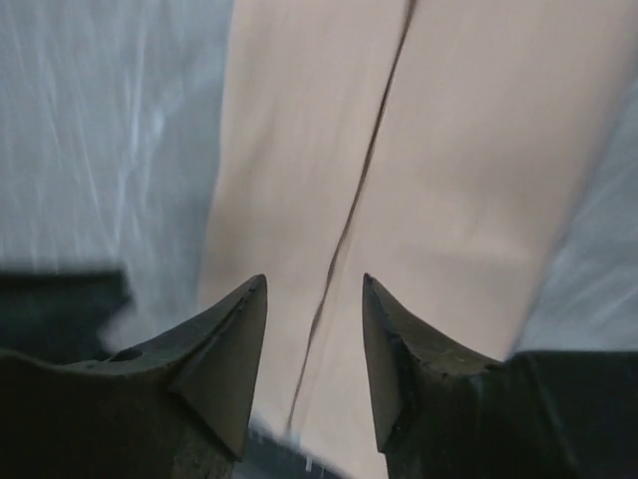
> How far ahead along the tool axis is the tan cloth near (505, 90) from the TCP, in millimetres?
It's 101 millimetres.
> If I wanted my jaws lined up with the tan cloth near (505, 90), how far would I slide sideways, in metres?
Roughly 0.094 metres to the right.
